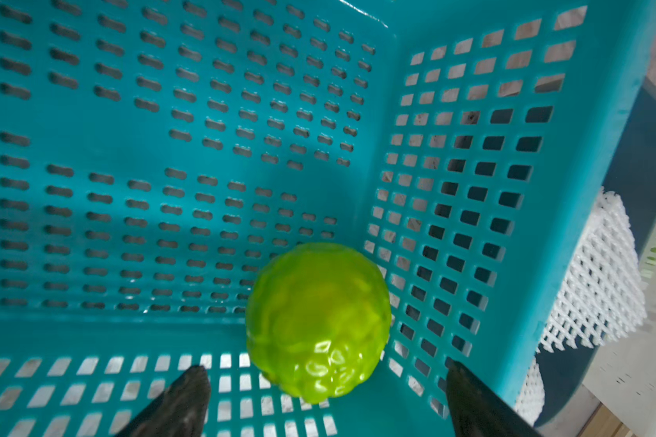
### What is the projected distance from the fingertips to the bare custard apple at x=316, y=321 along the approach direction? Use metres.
Close to 0.018 metres.

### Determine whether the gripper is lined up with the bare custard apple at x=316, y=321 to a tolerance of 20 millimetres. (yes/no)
yes

